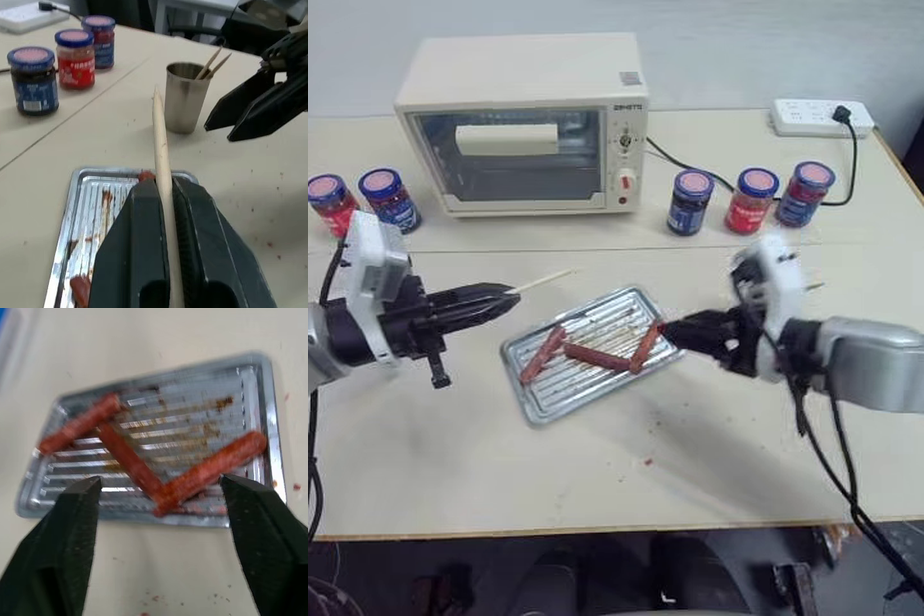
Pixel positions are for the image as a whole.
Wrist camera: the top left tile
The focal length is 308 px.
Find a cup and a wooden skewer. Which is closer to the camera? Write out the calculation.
Cup: at (188, 97), depth ≈ 39.7 cm
Wooden skewer: at (162, 181), depth ≈ 9.4 cm
Comparison: 9.4 < 39.7
Closer: wooden skewer
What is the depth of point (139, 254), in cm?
6.2
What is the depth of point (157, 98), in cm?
14.8
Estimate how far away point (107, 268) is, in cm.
6.3
